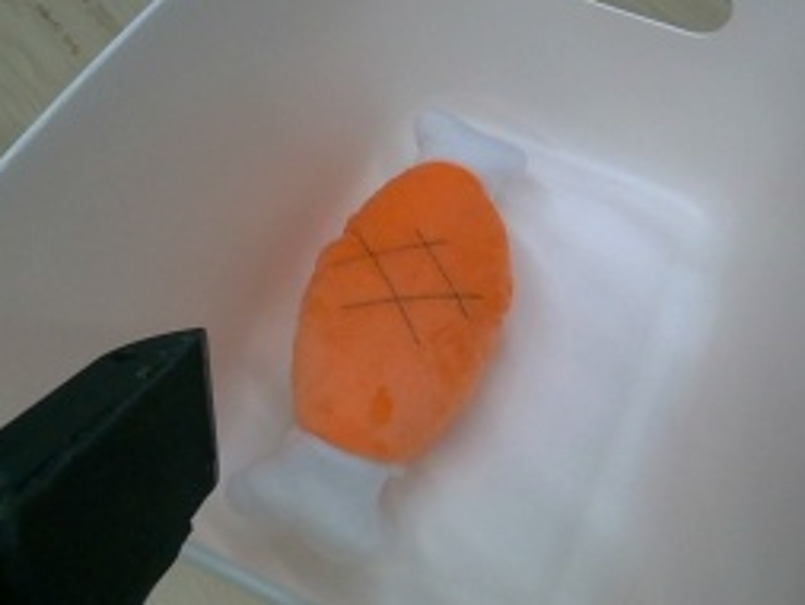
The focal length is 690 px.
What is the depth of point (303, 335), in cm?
24.3
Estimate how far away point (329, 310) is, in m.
0.244
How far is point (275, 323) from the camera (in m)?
0.283
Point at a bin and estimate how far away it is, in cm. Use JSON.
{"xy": [790, 160], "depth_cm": 27.8}
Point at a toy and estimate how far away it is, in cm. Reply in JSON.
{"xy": [408, 310], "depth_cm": 24.3}
